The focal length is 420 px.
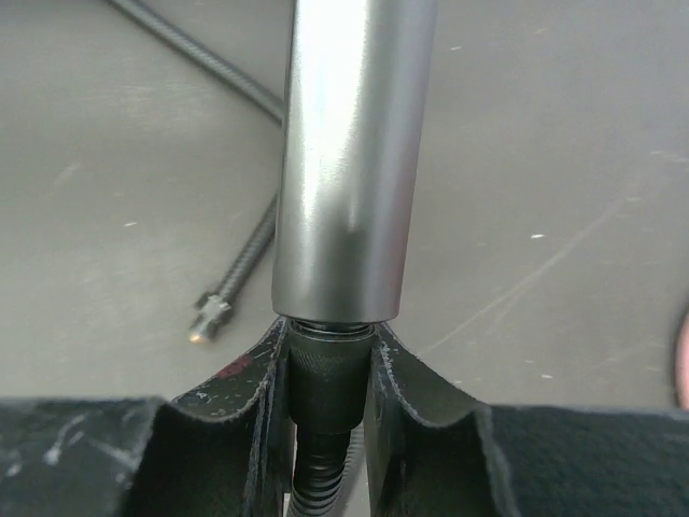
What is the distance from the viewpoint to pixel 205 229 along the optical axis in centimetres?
28.8

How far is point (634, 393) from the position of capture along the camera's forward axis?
359 millimetres

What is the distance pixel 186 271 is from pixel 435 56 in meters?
0.258

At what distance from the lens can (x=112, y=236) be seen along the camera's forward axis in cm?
27.4

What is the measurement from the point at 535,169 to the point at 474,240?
0.087m

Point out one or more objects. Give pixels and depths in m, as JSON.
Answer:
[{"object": "handle", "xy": [350, 162], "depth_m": 0.103}]

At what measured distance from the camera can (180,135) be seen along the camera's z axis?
0.289 meters

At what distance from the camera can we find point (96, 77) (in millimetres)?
280

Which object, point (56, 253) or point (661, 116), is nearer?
point (56, 253)

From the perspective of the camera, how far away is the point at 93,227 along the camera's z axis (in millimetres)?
272

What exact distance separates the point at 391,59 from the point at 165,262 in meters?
0.227

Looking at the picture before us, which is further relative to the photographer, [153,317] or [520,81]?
[520,81]

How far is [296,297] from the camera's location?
0.111m

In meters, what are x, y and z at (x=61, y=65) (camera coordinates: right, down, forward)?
(-0.187, -0.130, 0.276)

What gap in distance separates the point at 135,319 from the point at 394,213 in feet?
0.742

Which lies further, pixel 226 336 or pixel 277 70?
pixel 277 70

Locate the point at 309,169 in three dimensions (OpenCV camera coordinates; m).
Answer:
(-0.009, -0.023, 0.104)

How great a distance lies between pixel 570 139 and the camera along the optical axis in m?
0.368
